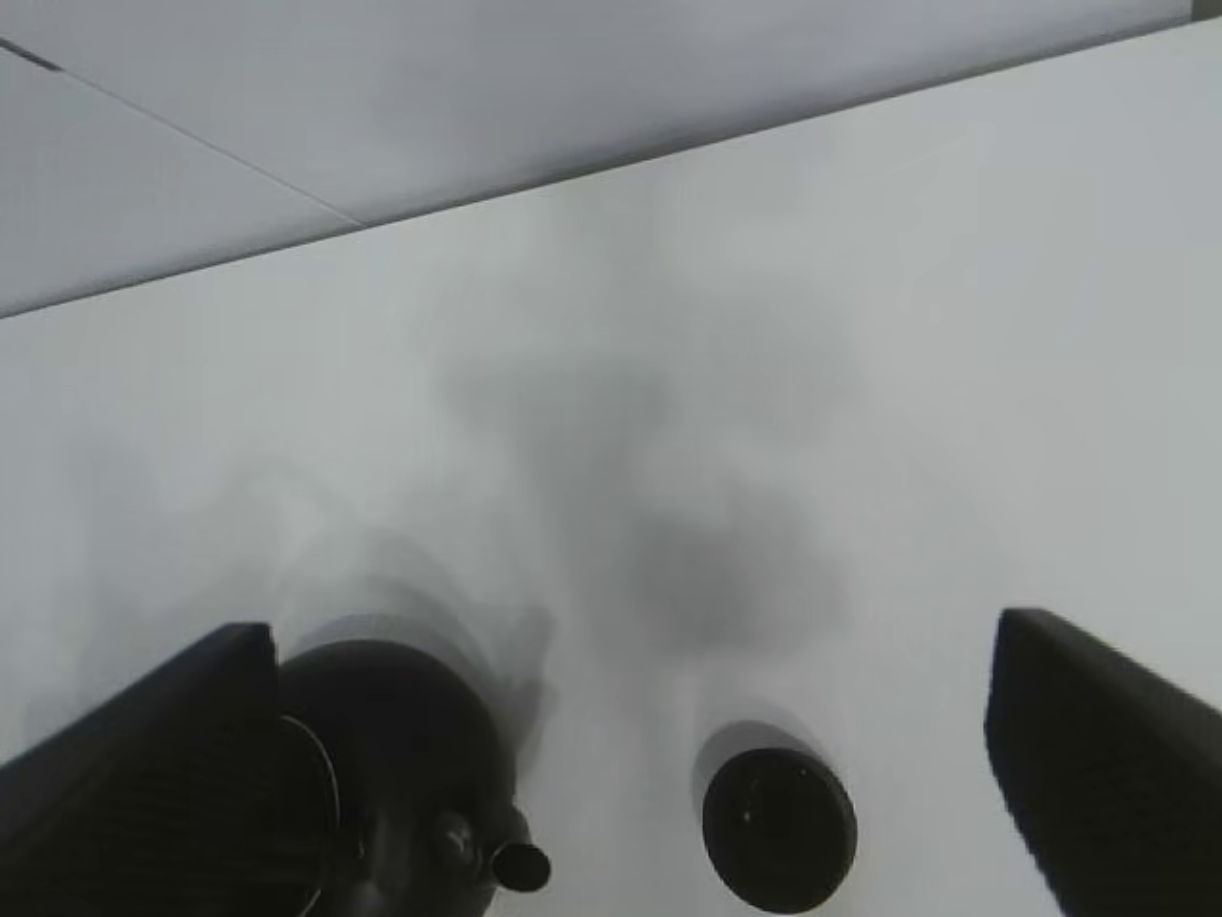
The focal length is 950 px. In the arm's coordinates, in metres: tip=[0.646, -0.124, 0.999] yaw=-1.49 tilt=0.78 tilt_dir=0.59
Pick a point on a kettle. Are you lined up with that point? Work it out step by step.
Kettle: at (392, 763)
Spot straight below the gripper: (896, 704)
Offset right in the picture ≈ -0.152 m
Offset up in the picture ≈ -0.020 m
Picture right, in the arm's axes = (cos(yaw), sin(yaw)) = (cos(-1.49), sin(-1.49)) = (0.081, -0.997)
Picture up, in the arm's axes = (-sin(yaw), cos(yaw)) = (0.997, 0.081)
Move = offset right × picture right + offset up × picture up = -0.152 × (0.081, -0.997) + (-0.020) × (0.997, 0.081) = (-0.032, 0.150) m
Target = tip + move = (0.646, -0.124) + (-0.032, 0.150) = (0.614, 0.026) m
Length of the move = √((-0.032)² + 0.150²) = 0.153 m
Lined up (within 0.02 m)? 0.153 ≥ 0.02, so no
